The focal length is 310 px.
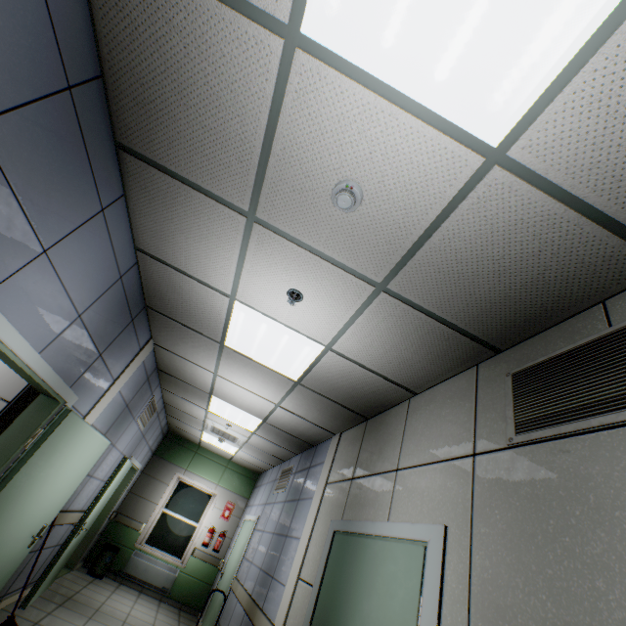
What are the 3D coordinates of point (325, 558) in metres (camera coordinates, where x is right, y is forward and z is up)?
(0.12, 3.11, -2.45)

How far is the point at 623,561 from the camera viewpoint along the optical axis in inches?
44.3

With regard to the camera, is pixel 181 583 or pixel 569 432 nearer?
pixel 569 432

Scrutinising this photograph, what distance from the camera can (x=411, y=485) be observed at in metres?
2.46

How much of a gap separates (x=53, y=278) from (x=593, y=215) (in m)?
3.13

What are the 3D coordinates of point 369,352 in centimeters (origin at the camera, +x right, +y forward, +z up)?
(50, 279, -35)

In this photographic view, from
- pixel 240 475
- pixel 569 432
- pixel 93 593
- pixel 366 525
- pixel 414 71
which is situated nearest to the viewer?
pixel 414 71

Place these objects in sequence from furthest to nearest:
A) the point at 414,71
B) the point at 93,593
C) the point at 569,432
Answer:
the point at 93,593
the point at 569,432
the point at 414,71

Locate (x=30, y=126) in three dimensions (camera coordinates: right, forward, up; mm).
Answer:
(-1371, 1521, 905)

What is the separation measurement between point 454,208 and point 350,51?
85cm

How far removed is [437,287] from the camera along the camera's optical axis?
1.99 meters

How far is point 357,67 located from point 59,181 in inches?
68.9

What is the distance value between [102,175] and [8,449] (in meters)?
2.49

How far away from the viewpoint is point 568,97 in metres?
1.15

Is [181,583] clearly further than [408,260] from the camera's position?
Yes

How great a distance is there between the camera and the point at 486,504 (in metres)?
1.76

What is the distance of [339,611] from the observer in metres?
2.49

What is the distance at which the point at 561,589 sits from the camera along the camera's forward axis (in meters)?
1.25

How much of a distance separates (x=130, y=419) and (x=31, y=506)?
7.21 feet

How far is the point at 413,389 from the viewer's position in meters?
2.99

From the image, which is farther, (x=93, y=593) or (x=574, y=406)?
(x=93, y=593)

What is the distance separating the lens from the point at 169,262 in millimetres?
2820

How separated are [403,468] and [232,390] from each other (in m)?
2.90
